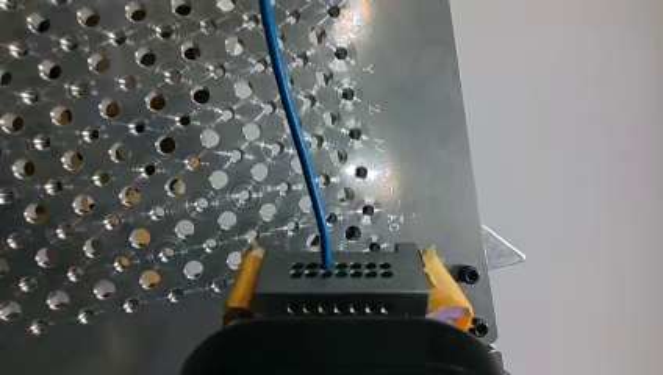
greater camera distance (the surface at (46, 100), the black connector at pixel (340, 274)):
the surface at (46, 100)
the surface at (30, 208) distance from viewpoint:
20.9 centimeters
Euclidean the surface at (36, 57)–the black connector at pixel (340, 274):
17.6 centimeters
